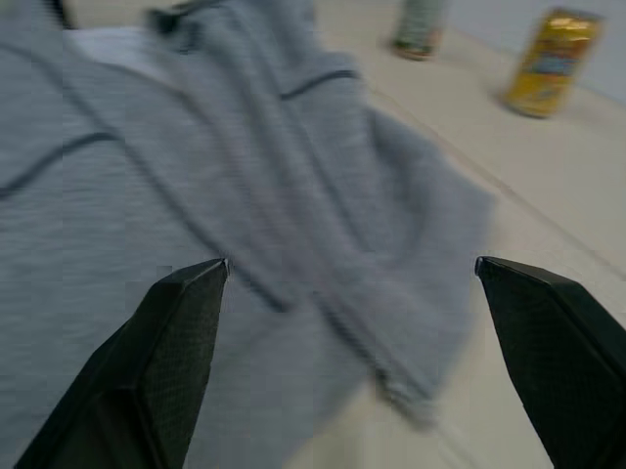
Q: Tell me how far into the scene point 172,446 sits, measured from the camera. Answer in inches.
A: around 2.6in
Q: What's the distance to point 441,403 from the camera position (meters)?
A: around 0.169m
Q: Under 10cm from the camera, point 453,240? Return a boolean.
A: false
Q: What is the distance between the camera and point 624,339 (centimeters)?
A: around 6.2cm
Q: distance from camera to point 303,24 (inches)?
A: around 11.8in
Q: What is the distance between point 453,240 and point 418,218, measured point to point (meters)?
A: around 0.024m
